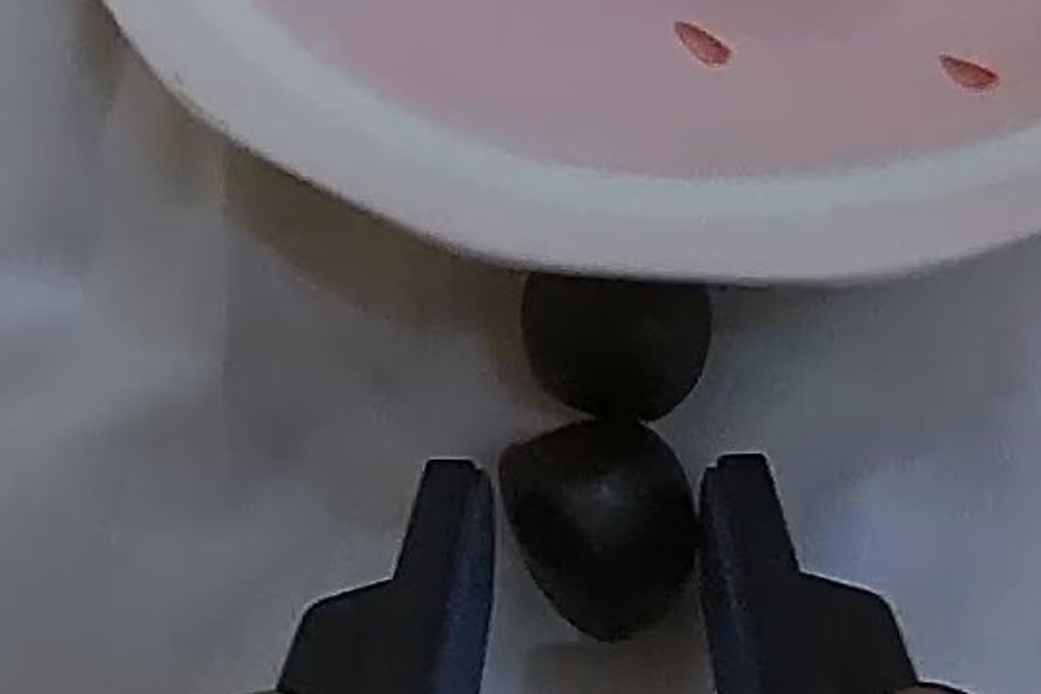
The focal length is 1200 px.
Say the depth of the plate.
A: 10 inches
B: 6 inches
B: 6 inches
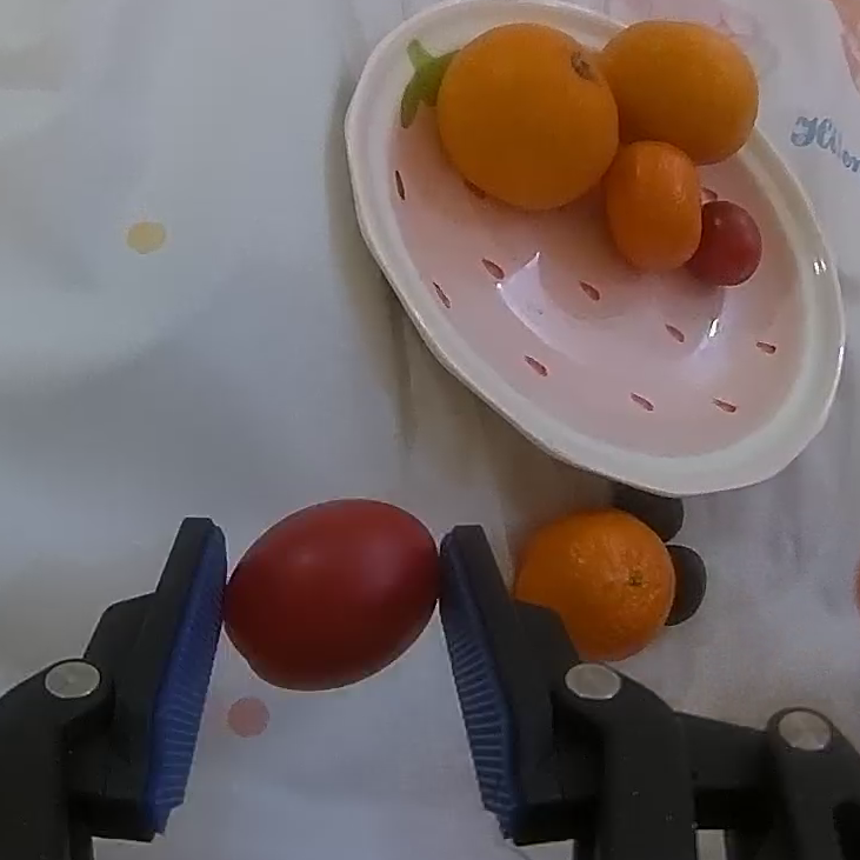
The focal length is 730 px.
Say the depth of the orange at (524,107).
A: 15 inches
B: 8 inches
B: 8 inches
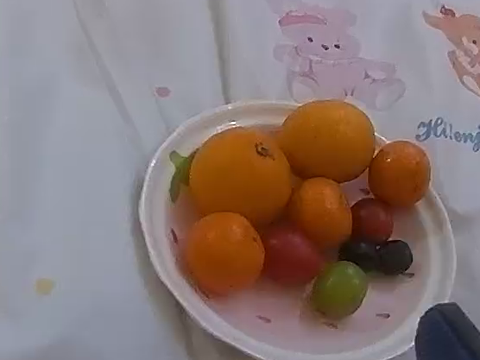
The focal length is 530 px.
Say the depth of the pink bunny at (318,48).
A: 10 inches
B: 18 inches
B: 18 inches
